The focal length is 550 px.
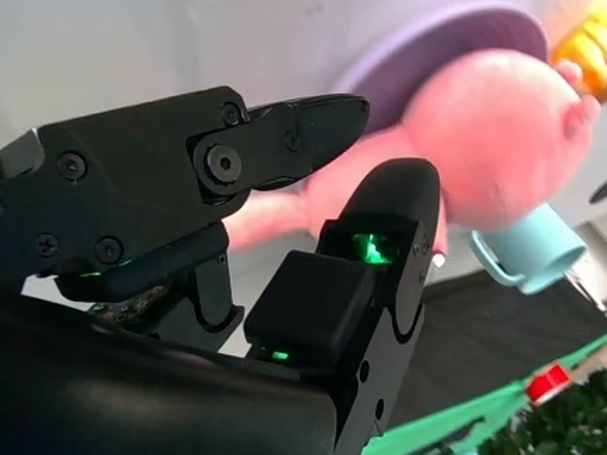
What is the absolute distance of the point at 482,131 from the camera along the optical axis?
0.294 metres

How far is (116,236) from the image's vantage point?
0.085 meters

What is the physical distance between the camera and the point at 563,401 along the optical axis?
4004 mm

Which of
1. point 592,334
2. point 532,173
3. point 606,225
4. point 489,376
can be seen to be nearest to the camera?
point 532,173

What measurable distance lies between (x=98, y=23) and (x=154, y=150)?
17.4 centimetres

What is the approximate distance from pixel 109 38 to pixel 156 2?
25 millimetres

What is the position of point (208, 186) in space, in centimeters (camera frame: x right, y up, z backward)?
(-1.6, 0.7, -9.7)

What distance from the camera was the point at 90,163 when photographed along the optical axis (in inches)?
3.21

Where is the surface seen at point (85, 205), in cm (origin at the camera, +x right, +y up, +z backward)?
(-3.1, 0.3, -8.1)

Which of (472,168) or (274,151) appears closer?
(274,151)

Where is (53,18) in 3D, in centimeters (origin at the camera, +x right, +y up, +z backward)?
(-9.6, 8.0, -22.7)

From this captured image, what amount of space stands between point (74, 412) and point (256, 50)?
0.254m

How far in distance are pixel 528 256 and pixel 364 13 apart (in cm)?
30.6

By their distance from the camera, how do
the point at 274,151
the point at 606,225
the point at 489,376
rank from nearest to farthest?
the point at 274,151 < the point at 489,376 < the point at 606,225

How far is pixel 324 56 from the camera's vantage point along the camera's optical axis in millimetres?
310

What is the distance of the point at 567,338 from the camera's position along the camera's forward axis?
42.47 inches

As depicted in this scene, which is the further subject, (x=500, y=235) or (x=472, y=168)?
(x=500, y=235)

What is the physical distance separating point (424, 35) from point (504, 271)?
1.027ft

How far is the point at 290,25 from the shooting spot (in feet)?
0.935

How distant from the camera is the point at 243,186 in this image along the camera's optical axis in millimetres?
103

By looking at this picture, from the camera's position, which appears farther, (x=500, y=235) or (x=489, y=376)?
(x=489, y=376)

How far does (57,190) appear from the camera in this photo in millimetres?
78
